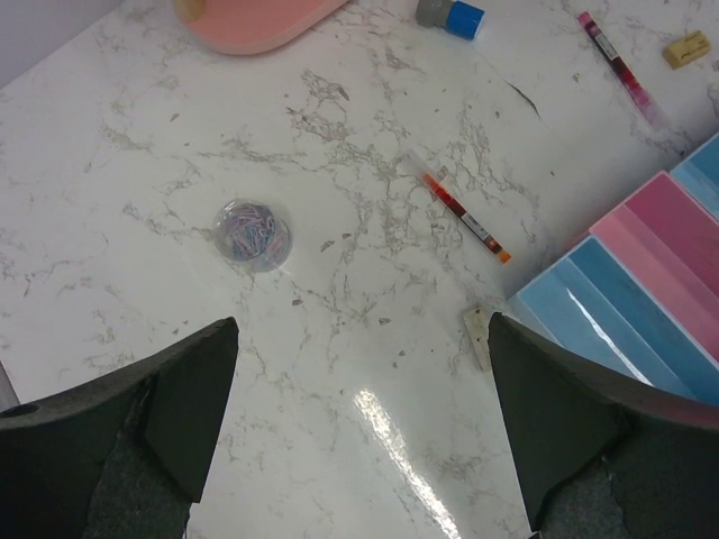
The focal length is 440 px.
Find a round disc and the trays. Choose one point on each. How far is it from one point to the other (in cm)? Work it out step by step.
Round disc: pixel (253, 234), depth ~ 39.7 cm
Trays: pixel (607, 292), depth ~ 37.3 cm
Gap in the image plane ~ 31.1 cm
Depth gap = 39.7 - 37.3 = 2.4 cm
Total distance = sqrt(gap in the image plane**2 + depth gap**2) = sqrt(31.1**2 + 2.4**2) = 31.2 cm
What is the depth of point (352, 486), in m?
0.386
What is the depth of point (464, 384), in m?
0.390
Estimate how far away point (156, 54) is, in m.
0.496
